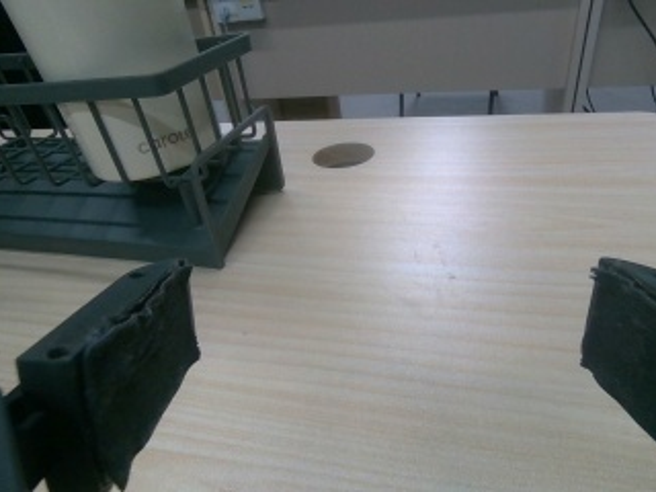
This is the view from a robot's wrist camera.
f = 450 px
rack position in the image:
x=95, y=193
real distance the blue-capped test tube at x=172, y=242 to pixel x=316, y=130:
can't see any blue-capped test tube
